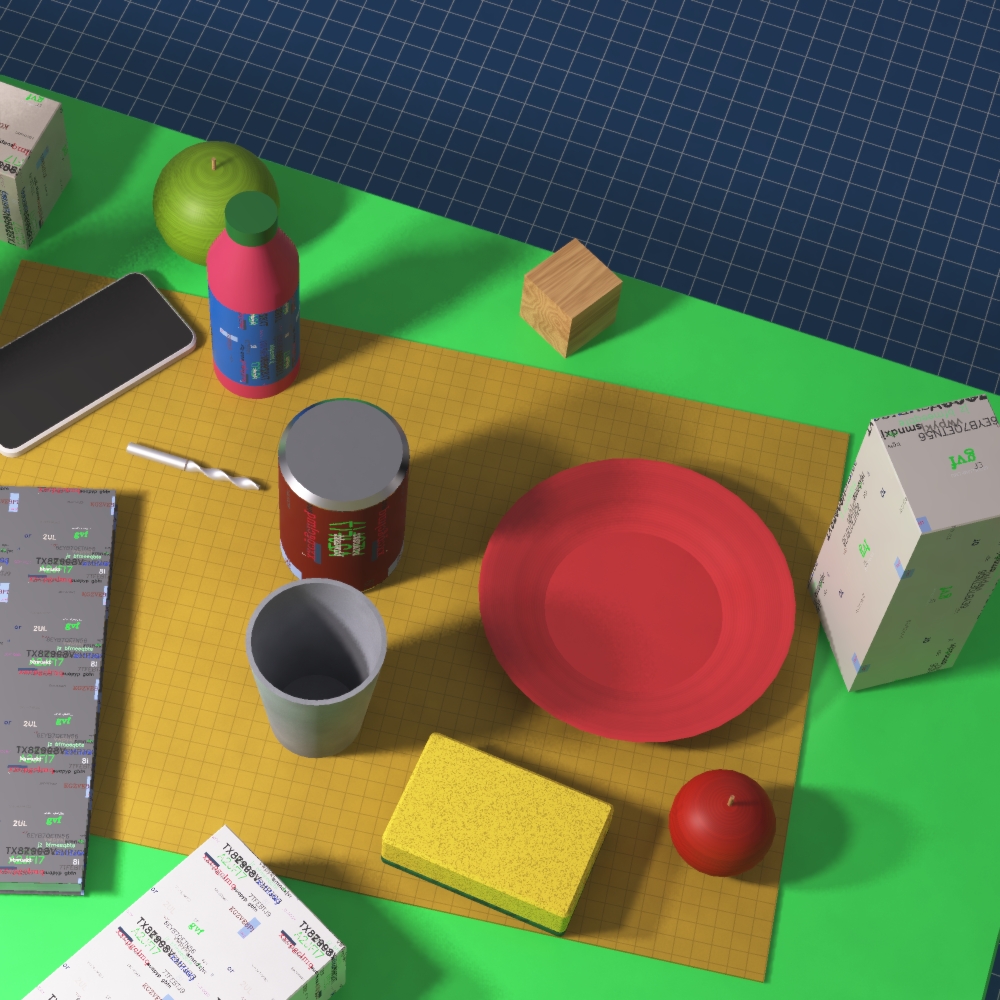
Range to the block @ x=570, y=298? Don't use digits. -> One hundred fifty centimetres.
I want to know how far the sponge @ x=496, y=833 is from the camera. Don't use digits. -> One hundred thirty-three centimetres.
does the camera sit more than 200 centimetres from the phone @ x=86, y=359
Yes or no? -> No.
